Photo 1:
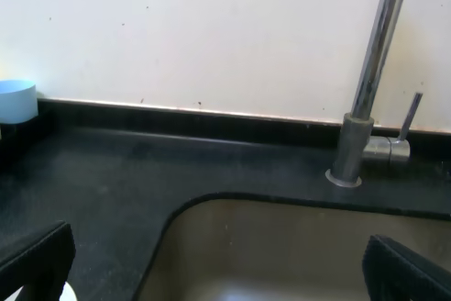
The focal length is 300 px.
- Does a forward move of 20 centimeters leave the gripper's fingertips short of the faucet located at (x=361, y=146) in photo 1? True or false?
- true
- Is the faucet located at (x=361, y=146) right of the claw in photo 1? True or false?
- true
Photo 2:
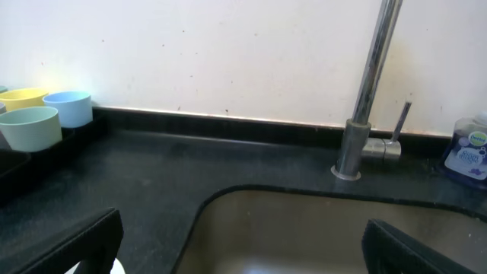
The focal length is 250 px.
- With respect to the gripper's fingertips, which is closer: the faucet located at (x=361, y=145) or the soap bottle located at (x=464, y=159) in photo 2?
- the faucet
